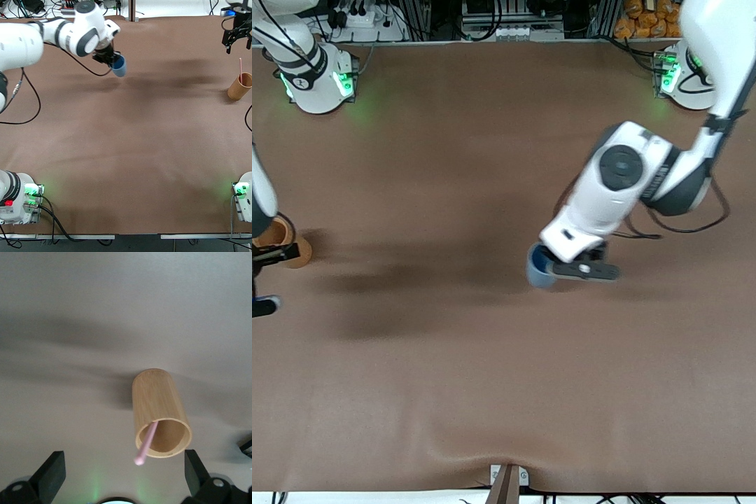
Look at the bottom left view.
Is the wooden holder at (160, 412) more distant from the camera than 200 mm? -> Yes.
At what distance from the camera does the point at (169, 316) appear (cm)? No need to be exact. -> Approximately 31 cm.
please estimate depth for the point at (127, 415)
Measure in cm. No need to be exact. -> Approximately 42 cm.
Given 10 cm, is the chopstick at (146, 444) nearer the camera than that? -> No.
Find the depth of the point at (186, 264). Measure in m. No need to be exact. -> Approximately 0.27 m.
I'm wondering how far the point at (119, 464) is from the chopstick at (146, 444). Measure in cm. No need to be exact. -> Approximately 35 cm.
